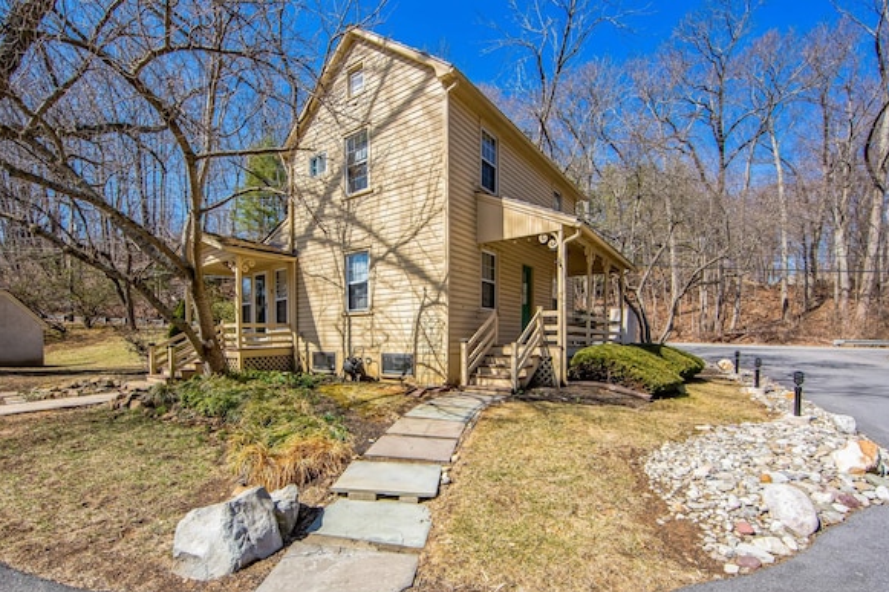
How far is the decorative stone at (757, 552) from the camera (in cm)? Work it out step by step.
Edge pixels: (734, 547), (774, 561)
True size ≈ 31.4 cm
Size in the image = √((774 - 734)² + (561 - 547)²) = 42 px
Focal length ≈ 440 px
Depth = focal length · true size / size in the image = 440 · 31.4 / 42 = 329.0 cm
